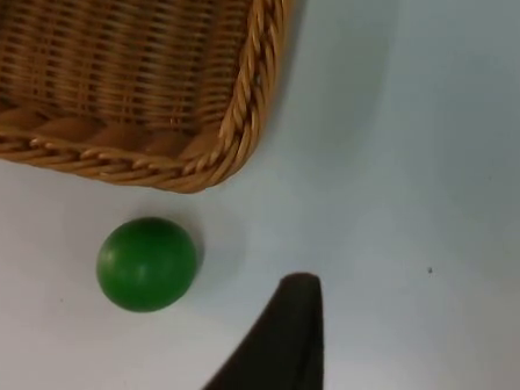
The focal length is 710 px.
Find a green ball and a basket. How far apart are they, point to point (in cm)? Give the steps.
Green ball: pixel (146, 264), depth ≈ 32.0 cm
Basket: pixel (267, 20), depth ≈ 31.5 cm
Difference across the image ≈ 12.2 cm
Depth difference = 32.0 - 31.5 = 0.5 cm
Total distance = √(difference across the image² + depth difference²) = √(12.2² + 0.5²) = 12.2 cm
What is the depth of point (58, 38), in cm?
37.1
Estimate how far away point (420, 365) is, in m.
0.334
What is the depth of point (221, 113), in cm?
35.6
